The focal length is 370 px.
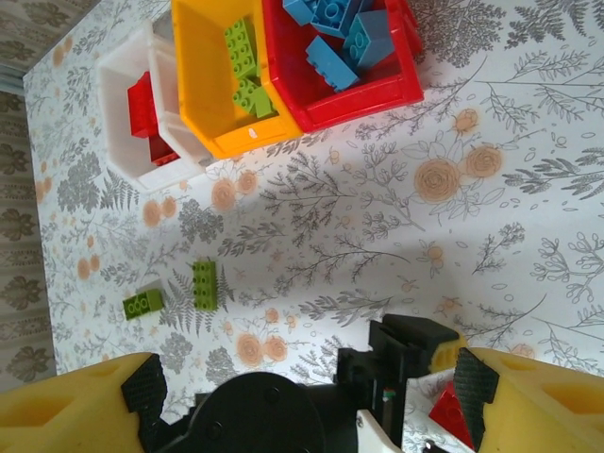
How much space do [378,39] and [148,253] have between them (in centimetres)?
42.9

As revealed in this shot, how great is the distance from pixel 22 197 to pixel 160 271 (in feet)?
1.575

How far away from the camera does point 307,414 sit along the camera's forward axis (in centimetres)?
15.8

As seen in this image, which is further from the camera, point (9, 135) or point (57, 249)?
point (9, 135)

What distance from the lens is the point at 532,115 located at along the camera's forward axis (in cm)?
29.3

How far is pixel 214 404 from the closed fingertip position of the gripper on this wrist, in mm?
77

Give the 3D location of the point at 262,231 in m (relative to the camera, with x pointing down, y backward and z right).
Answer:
(0.006, -0.436, -0.050)

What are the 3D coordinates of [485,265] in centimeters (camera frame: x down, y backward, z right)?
(3.4, -31.2, 15.4)

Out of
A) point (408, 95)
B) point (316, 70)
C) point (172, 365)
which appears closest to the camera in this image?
point (408, 95)

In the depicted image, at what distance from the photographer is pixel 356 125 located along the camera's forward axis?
0.373 meters

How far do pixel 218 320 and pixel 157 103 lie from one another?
0.274m

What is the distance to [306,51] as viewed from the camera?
36.2cm

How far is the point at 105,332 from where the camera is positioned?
0.614 meters

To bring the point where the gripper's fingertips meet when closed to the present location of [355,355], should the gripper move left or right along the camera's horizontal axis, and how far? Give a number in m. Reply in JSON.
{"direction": "right", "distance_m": 0.034}

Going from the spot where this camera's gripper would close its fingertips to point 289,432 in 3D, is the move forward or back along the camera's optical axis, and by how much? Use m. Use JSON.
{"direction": "forward", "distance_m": 0.060}

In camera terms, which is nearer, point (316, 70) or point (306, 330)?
point (316, 70)

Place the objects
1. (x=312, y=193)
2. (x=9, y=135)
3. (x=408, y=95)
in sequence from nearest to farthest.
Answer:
(x=408, y=95), (x=312, y=193), (x=9, y=135)

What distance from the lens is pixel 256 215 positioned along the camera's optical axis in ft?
1.448

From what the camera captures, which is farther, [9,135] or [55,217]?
[9,135]

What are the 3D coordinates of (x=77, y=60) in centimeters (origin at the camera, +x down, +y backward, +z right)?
(-29.6, -65.2, -40.6)

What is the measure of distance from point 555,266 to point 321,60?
27.1cm

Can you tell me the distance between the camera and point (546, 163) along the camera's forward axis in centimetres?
28.8

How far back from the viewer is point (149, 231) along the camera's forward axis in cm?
54.9

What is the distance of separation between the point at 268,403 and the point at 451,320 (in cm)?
22.5

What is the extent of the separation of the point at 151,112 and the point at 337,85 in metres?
0.250

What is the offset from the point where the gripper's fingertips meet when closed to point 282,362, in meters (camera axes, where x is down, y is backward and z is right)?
(0.122, -0.331, -0.027)

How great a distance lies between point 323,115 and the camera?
34.9 cm
